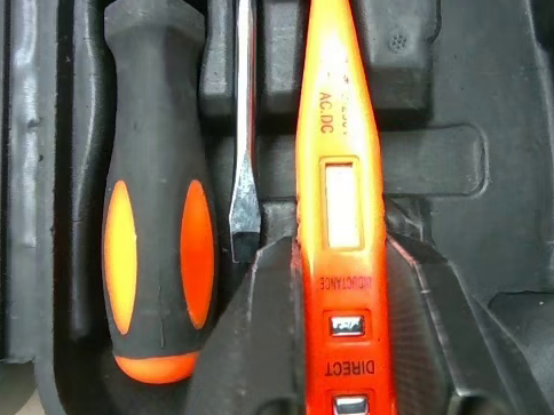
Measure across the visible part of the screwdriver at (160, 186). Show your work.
Physical size ~ 2.3 cm
Opposite edges: (107, 186), (210, 186)
Size in the image = 210 - 107 = 103 px
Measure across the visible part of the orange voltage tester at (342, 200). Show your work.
Physical size ~ 1.8 cm
Opposite edges: (297, 203), (384, 199)
Size in the image = sqrt((384 - 297)**2 + (203 - 199)**2) = 87 px
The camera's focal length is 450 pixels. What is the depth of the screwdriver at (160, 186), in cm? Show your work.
Depth = focal length * physical size / size in the image = 450 * 2.3 / 103 = 10.0 cm
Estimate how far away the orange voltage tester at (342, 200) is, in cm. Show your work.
Depth = focal length * physical size / size in the image = 450 * 1.8 / 87 = 9.3 cm
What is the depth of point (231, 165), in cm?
12.0
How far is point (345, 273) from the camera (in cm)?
8.9
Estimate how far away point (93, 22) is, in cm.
10.7
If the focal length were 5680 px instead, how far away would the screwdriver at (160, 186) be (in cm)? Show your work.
Depth = focal length * physical size / size in the image = 5680 * 2.3 / 103 = 126.8 cm
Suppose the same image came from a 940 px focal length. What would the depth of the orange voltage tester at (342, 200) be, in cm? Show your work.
Depth = focal length * physical size / size in the image = 940 * 1.8 / 87 = 19.4 cm
